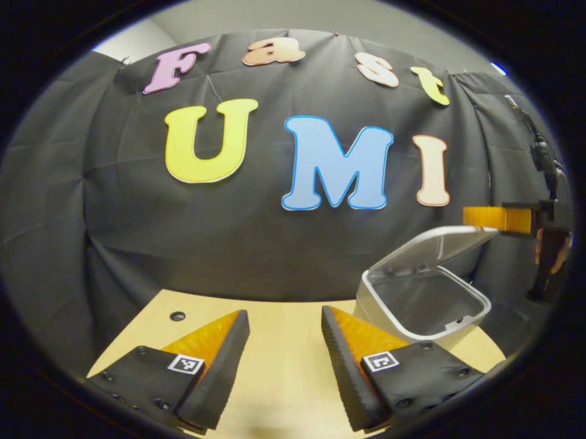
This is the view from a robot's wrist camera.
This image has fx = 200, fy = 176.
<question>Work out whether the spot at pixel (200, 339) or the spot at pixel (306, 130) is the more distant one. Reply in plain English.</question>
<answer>For the spot at pixel (200, 339) versus the spot at pixel (306, 130), the deeper object is the spot at pixel (306, 130).</answer>
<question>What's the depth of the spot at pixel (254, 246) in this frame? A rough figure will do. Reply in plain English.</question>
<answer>Relative to the camera, the spot at pixel (254, 246) sits at a depth of 59 centimetres.</answer>
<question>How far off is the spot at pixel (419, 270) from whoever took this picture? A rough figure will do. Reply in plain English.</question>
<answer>In this image, the depth of the spot at pixel (419, 270) is roughly 34 centimetres.</answer>
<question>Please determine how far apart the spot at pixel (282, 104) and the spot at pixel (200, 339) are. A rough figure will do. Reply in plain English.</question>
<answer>The actual distance between the spot at pixel (282, 104) and the spot at pixel (200, 339) is close to 68 centimetres.</answer>
